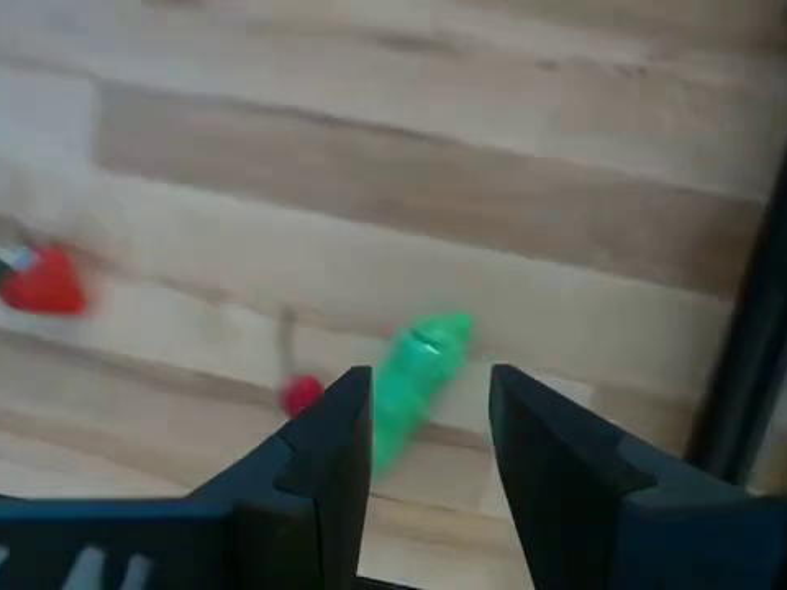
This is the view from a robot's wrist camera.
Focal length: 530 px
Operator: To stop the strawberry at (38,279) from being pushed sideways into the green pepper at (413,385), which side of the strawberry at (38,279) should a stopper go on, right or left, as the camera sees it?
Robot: Right.
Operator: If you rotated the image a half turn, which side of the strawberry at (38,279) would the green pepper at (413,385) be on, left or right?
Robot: Left.
